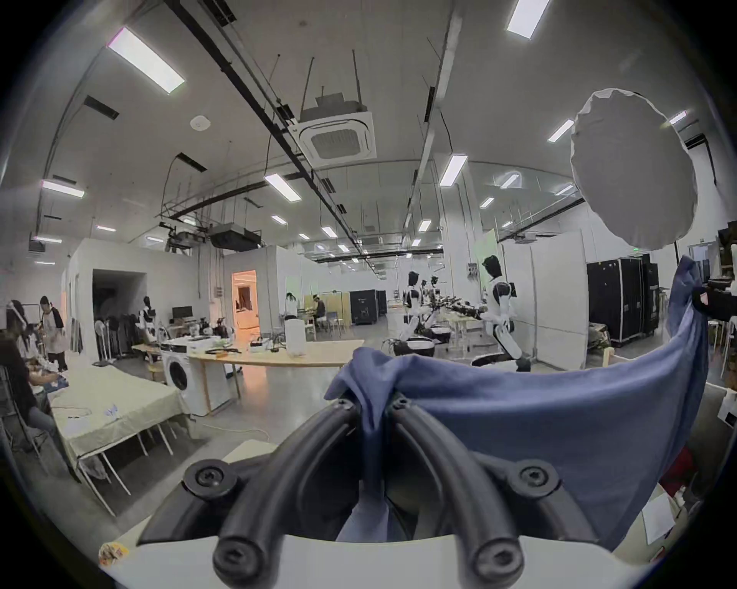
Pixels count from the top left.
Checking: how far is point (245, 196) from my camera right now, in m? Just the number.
6.34
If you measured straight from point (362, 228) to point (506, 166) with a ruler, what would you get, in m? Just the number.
5.95
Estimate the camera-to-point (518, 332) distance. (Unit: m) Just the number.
3.16
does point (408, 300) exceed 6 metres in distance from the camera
No.
